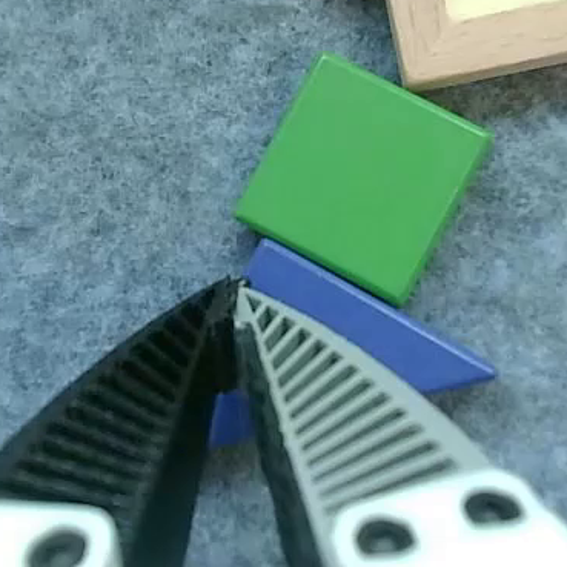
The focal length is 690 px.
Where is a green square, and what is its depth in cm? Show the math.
Position in the image: (360, 179)
Opposite edges: (316, 261), (407, 92)
Span in the image = √((407 − 316)² + (261 − 92)²) = 192 px
Physical span ≈ 3.5 cm
Depth = focal length × physical span / span in the image = 690 × 3.5 / 192 = 12.6 cm
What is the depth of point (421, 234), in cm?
12.3
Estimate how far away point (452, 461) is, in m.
0.083
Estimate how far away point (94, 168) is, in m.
0.142
